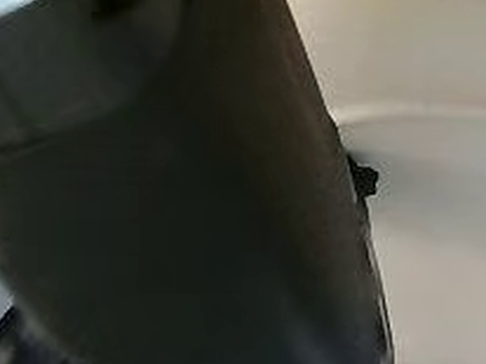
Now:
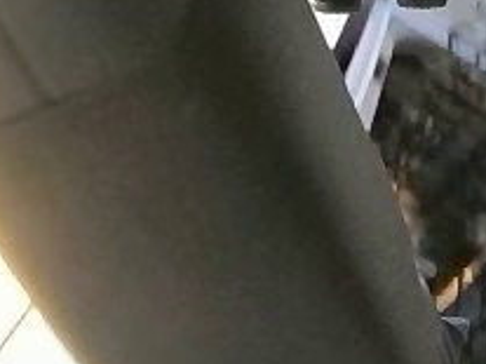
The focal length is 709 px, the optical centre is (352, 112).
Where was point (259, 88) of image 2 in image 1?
on the gripper
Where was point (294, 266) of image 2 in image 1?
on the gripper
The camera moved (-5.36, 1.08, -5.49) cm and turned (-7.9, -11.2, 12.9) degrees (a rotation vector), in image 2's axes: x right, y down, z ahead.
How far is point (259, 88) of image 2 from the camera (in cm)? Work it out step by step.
Same point in image 1: it moves with the camera, so can't triangulate
Depth by eye: about 6.0 cm
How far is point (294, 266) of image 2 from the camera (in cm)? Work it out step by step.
Same point in image 1: it moves with the camera, so can't triangulate
Depth by eye: about 6.7 cm
